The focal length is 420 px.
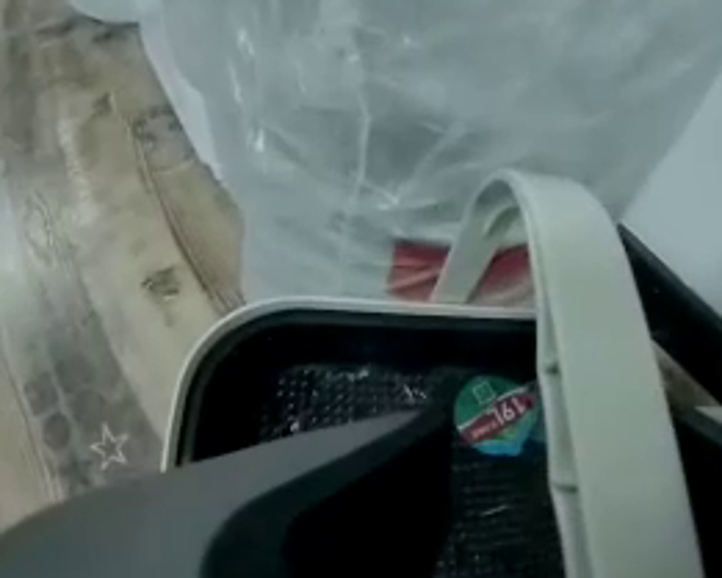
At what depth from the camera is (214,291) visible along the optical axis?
16.88 inches

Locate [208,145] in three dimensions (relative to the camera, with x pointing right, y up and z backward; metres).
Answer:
(-0.160, 0.137, -0.437)

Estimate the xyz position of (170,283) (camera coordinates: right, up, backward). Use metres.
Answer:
(-0.184, 0.002, -0.433)

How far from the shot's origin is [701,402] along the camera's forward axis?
386mm

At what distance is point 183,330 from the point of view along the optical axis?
414 mm

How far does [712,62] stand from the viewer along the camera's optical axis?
0.691ft

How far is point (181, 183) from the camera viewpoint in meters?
0.48

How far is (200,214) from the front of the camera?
46.5 centimetres

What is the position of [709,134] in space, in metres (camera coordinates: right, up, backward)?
(0.277, 0.125, -0.244)

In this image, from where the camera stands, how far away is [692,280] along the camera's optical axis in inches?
13.42

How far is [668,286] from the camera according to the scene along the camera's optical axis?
36.6 cm

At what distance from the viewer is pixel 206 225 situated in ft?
1.51

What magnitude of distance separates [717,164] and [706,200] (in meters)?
0.04
